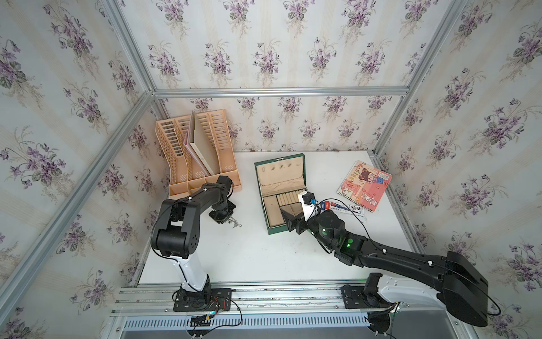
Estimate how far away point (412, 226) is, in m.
0.987
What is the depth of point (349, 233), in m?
0.628
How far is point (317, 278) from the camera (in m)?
0.799
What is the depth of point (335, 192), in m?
1.049
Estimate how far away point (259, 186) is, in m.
0.987
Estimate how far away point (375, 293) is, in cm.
63.0
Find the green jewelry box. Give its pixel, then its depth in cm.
(281, 179), 90.3 cm
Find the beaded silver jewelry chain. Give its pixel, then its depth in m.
(231, 219), 0.951 m
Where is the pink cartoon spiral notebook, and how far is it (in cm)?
(364, 185), 107.6 cm
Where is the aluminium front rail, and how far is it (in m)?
(314, 300), 0.761 m
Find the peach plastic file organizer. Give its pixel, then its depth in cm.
(191, 175), 109.7 cm
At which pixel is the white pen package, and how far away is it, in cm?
(357, 211), 96.9 cm
